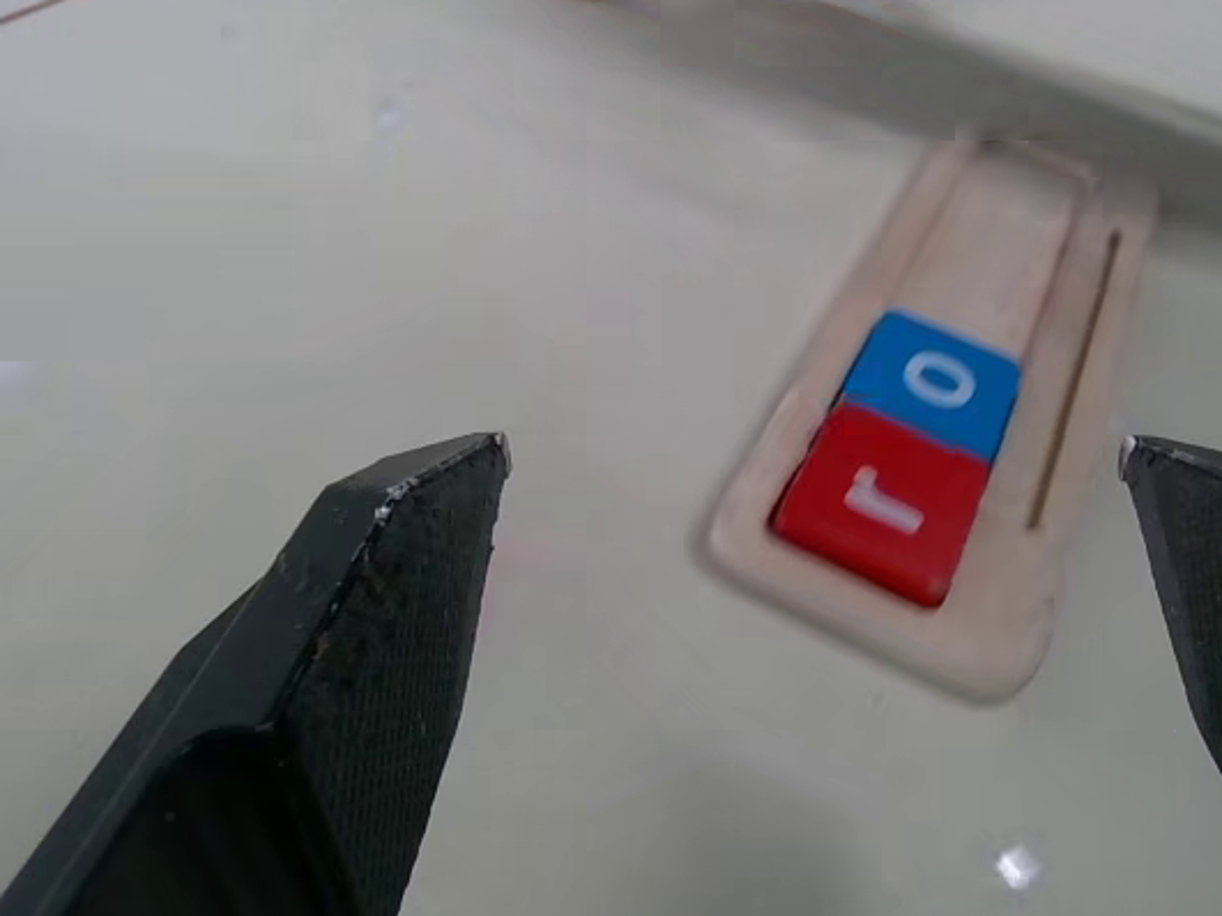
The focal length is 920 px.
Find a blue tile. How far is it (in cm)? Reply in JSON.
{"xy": [921, 376], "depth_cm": 18.2}
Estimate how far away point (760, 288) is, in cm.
20.6
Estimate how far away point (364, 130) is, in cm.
22.0
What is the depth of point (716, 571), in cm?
15.6
